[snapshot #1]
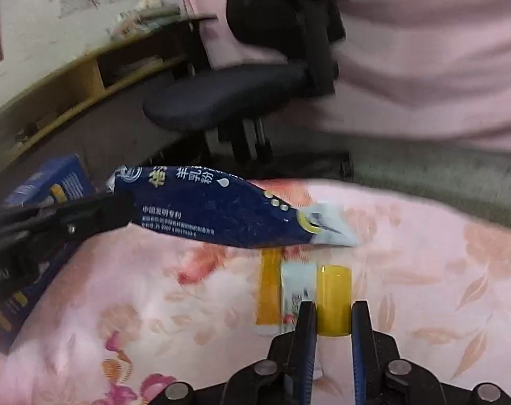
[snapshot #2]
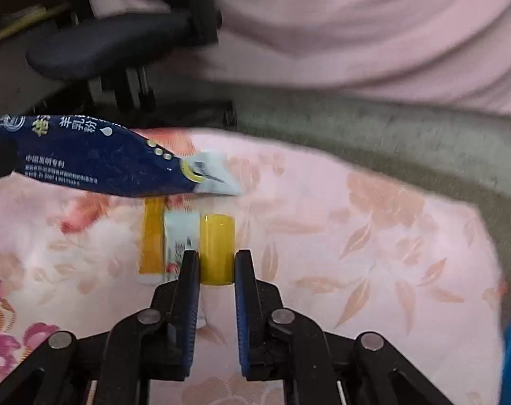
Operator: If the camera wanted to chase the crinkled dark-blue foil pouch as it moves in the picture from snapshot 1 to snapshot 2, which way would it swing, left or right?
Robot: left
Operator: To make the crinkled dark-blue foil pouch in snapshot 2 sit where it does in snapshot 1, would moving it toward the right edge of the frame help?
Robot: yes
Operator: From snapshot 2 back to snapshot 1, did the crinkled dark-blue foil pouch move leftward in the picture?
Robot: no
